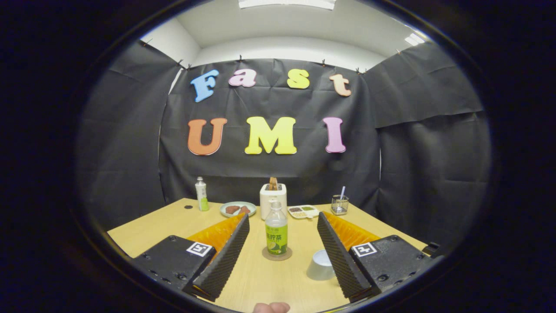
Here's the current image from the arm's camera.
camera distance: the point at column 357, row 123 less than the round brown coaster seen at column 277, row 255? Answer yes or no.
No.
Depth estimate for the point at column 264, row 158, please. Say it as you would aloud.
Ninety-one centimetres.
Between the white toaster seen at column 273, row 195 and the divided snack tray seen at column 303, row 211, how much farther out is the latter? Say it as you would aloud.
Nine centimetres.
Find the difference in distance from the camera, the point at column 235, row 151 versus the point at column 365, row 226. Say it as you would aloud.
Forty-four centimetres.
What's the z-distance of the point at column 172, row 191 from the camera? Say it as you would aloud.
Seventy-nine centimetres.
